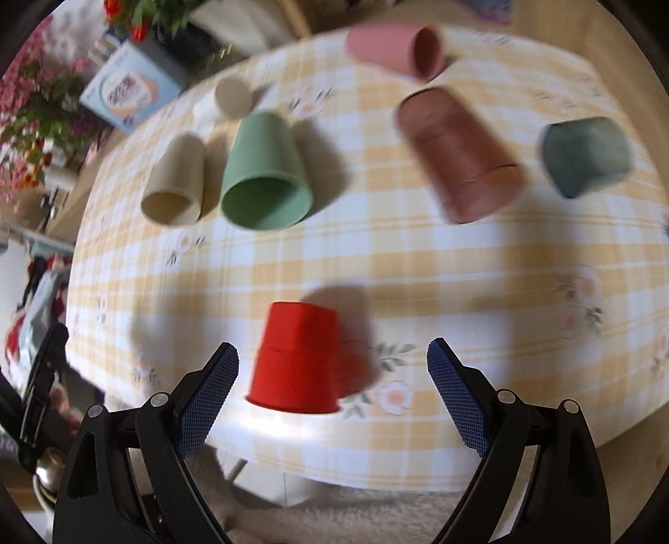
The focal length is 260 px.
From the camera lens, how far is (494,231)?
0.171 metres

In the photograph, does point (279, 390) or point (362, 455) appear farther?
point (362, 455)

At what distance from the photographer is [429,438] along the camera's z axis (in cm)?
15.6

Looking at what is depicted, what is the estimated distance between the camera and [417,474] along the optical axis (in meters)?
0.150

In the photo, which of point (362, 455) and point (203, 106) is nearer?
point (362, 455)

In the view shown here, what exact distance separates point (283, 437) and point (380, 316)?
0.131 m

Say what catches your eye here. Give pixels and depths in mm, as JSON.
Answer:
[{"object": "red cup", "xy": [297, 359], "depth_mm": 142}]

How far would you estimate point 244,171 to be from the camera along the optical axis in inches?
6.37

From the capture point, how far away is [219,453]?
211 mm

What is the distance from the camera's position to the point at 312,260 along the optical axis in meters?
0.211

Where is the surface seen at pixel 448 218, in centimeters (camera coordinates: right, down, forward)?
(9.1, -4.7, 18.3)

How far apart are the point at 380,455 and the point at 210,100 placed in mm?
404

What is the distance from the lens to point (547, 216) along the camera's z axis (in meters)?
0.157

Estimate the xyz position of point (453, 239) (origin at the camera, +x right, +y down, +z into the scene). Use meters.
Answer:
(0.094, -0.029, 0.180)

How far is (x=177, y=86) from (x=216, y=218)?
1.675ft

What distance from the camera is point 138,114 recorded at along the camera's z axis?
46.5 cm

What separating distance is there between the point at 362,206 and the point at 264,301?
0.115 m

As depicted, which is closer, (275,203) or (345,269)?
(345,269)
